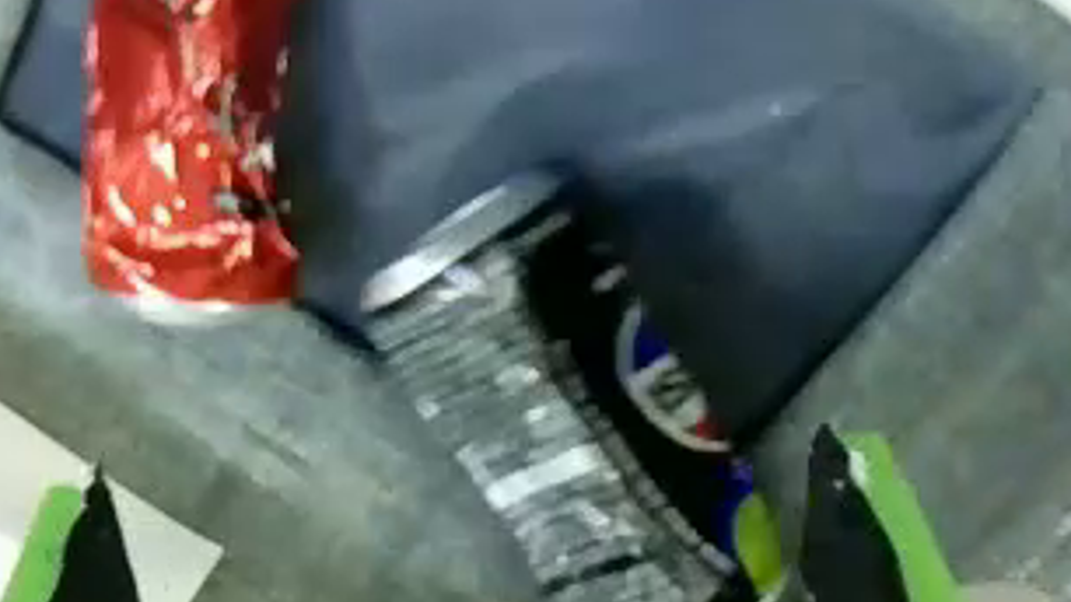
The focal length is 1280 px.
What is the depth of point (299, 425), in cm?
32.9
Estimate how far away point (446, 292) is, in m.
0.28
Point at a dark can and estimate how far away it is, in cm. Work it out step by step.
Location: (575, 418)
Edge pixels: (487, 503), (681, 365)
Size in the image = sqrt((681 - 487)^2 + (503 - 365)^2) = 238 px
Physical size ≈ 5.5 cm
Depth = focal length * physical size / size in the image = 1280 * 5.5 / 238 = 29.6 cm
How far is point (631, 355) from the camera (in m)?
0.29
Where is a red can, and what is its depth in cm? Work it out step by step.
Location: (190, 33)
Edge pixels: (90, 14), (292, 27)
Size in the image = sqrt((292 - 90)^2 + (27 - 14)^2) = 202 px
Physical size ≈ 4.2 cm
Depth = focal length * physical size / size in the image = 1280 * 4.2 / 202 = 26.6 cm
